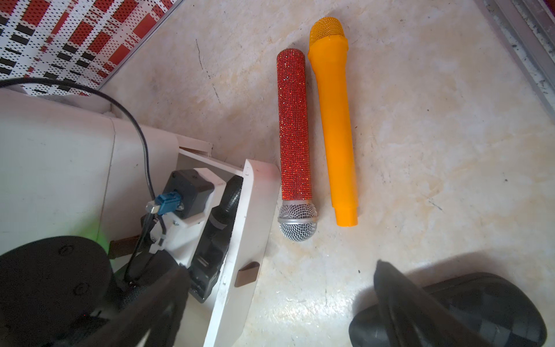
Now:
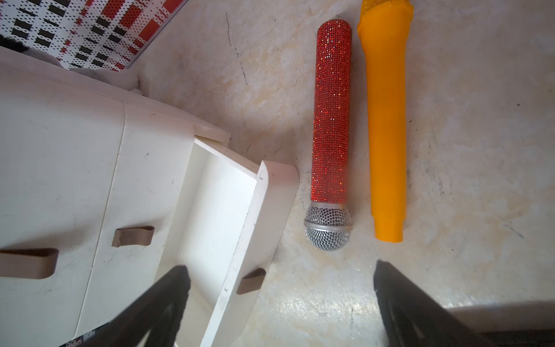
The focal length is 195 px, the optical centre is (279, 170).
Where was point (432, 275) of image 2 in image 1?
[383, 249]
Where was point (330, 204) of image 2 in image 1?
[298, 200]
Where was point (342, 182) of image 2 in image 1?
[307, 181]
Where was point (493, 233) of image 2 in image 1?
[422, 209]
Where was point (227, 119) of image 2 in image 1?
[203, 135]
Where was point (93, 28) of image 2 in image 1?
[59, 54]
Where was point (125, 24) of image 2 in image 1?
[93, 50]
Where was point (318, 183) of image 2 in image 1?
[287, 184]
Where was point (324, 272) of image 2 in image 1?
[300, 263]
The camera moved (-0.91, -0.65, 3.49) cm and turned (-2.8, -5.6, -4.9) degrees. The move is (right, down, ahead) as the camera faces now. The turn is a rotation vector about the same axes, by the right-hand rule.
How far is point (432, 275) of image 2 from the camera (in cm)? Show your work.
Match in image 1: (383, 249)
Lens distortion: small, but non-square pixels can throw off triangulation
Estimated depth ≈ 18.7 cm
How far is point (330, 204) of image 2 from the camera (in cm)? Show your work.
Match in image 1: (298, 200)
Lens distortion: small
Corrected for the turn = (298, 200) rotated by (2.8, 5.6, 4.9) degrees = (315, 193)
Disparity in x = 315 - 330 = -15 px
Pixels from centre = 315 - 279 = 36 px
Depth = (focal length × move right - pixels from centre × move ahead) / disparity = (195 × (-0.91) - 36 × 3.49) / (-15) = (-177.45 - 125.64) / (-15) = -303.09 / (-15) = 20.2 cm
